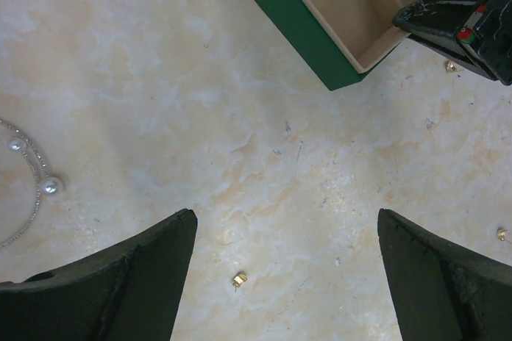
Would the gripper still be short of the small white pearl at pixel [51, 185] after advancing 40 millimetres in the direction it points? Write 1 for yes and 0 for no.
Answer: 1
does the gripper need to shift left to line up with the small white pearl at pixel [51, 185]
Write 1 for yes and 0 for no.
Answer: 1
